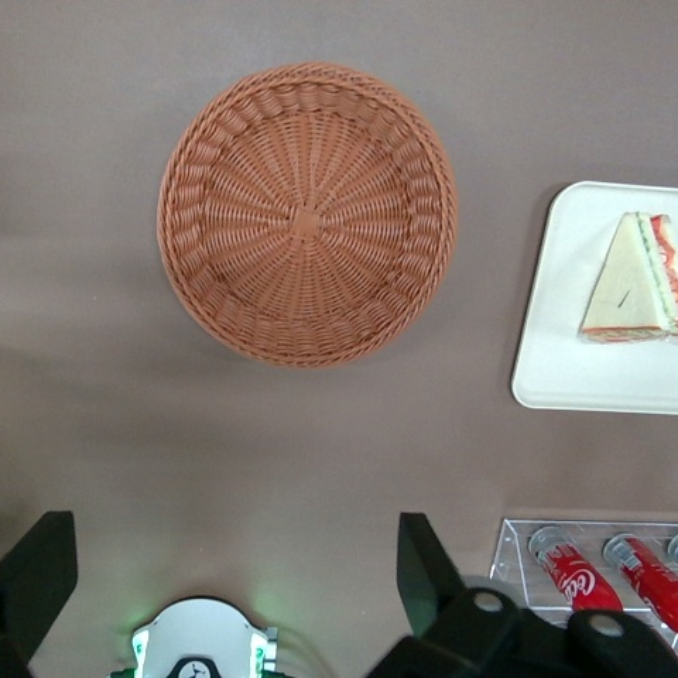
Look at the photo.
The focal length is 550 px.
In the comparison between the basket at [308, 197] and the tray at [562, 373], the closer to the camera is the basket.
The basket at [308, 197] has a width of 11.4 in.
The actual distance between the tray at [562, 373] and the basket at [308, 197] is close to 14.7 in.
